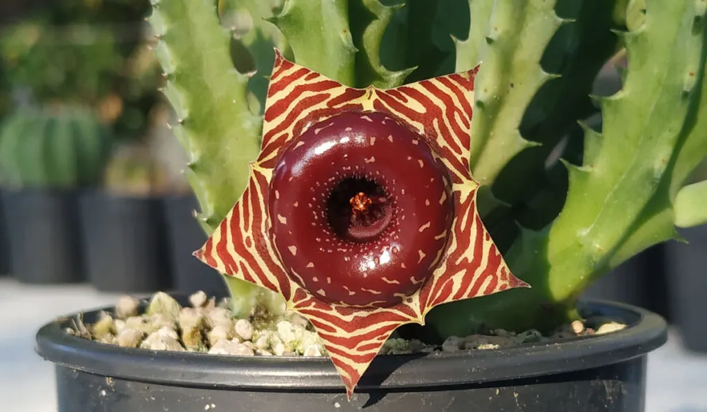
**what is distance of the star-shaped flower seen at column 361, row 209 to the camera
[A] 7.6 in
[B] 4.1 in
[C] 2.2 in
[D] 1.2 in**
[A] 7.6 in

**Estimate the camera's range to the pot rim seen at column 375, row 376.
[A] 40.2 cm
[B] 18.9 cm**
[B] 18.9 cm

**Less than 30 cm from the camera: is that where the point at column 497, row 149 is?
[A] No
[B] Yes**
[B] Yes

